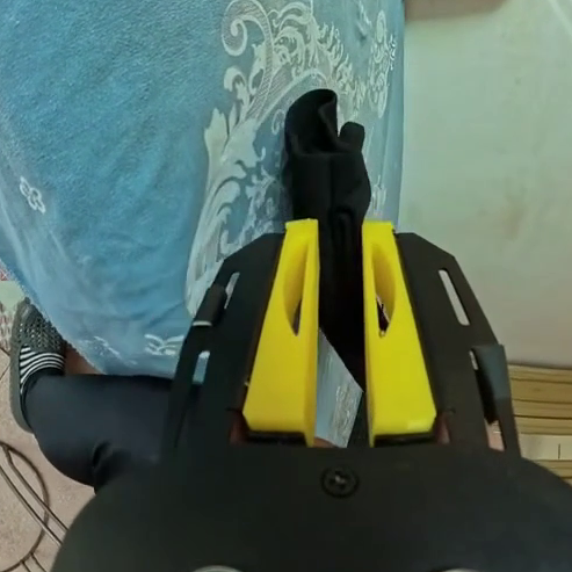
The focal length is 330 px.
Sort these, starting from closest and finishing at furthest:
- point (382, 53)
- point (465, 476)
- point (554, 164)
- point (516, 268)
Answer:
point (465, 476), point (382, 53), point (554, 164), point (516, 268)

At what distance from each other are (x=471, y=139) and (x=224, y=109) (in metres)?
1.393

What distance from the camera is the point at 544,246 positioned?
1441 mm

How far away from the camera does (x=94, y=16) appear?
4.92 inches

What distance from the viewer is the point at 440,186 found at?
4.767ft

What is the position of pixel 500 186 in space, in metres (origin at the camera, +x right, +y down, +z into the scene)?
(1.041, -0.465, 1.310)

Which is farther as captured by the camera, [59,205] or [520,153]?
[520,153]

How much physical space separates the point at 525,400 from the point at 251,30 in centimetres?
292.5

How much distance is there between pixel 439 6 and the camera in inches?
32.96

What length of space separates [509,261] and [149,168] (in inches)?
78.46

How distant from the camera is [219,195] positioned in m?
0.274

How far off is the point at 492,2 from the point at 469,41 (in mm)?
187

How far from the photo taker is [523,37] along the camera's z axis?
0.776 metres

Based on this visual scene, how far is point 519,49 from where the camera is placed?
0.819 metres

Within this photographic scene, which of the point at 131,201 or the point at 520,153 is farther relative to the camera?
the point at 520,153

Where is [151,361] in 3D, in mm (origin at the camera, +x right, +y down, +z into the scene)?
(-158, 90, 367)

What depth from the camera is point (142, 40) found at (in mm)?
155

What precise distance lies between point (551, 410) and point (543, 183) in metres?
1.924

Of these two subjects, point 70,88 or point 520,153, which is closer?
point 70,88

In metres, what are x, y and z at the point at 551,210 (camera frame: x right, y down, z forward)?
(1.344, -0.345, 1.270)

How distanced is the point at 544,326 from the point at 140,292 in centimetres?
259.4

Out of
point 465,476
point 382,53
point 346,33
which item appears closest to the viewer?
point 465,476

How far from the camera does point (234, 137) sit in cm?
27.4
